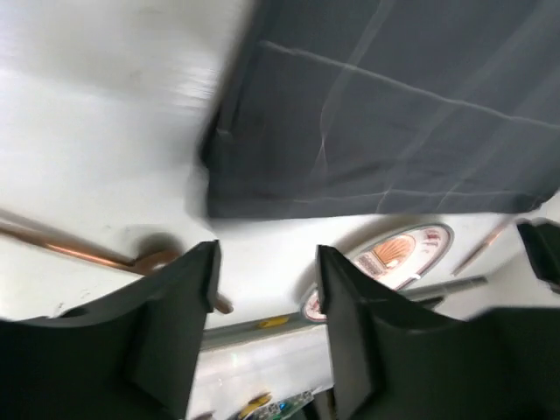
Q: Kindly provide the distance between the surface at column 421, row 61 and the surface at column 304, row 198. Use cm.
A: roughly 11.3 cm
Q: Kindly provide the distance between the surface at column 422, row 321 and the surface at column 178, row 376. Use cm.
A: roughly 7.4 cm
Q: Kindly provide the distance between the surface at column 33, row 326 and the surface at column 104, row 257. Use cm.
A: roughly 19.5 cm
